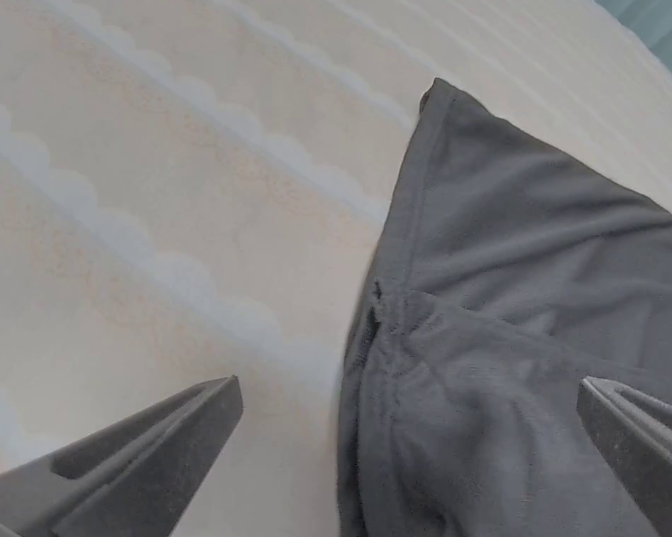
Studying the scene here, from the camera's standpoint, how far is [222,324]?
13.7 cm

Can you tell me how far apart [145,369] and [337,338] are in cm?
7.1

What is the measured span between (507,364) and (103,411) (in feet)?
0.54

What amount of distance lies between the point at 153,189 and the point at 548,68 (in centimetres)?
43.2

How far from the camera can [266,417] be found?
130mm

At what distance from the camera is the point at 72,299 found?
121 mm

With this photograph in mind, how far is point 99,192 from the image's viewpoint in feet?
0.45

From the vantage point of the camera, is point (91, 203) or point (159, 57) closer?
point (91, 203)

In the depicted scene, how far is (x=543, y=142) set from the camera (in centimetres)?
24.9

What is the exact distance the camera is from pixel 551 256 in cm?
20.3

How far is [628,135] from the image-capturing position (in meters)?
0.36

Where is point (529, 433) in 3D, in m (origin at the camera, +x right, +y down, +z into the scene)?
(0.087, 0.081, 0.153)

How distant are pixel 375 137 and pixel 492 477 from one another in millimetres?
180

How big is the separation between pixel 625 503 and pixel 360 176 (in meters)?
0.24

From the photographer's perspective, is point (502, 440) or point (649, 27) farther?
point (649, 27)

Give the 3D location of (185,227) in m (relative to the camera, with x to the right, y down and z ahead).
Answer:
(-0.060, -0.015, 0.145)

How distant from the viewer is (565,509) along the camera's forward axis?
0.14m

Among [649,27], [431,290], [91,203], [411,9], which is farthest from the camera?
[649,27]

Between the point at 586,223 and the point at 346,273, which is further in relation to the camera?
the point at 586,223

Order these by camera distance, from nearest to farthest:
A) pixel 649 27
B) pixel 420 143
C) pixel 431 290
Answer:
pixel 431 290
pixel 420 143
pixel 649 27

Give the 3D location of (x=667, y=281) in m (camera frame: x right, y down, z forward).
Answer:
(0.293, 0.024, 0.251)

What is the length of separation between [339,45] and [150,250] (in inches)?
7.13

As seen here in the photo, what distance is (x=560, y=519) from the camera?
5.52 inches
